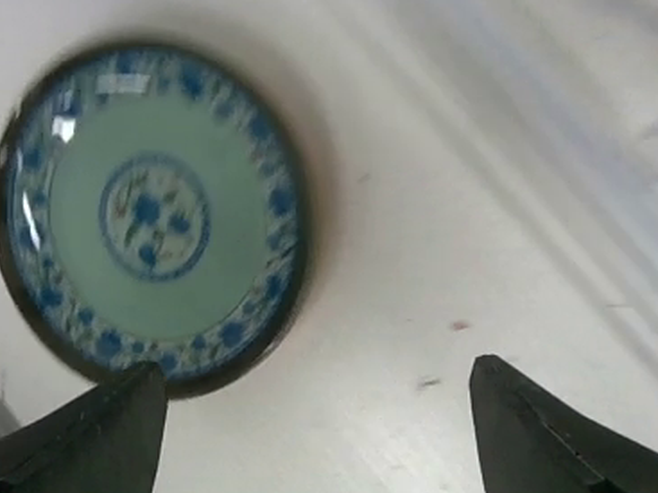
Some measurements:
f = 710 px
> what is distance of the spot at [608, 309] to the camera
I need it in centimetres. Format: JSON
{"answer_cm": 26}
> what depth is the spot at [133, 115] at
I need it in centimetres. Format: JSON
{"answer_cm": 29}
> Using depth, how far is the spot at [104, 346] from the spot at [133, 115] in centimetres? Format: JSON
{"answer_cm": 10}
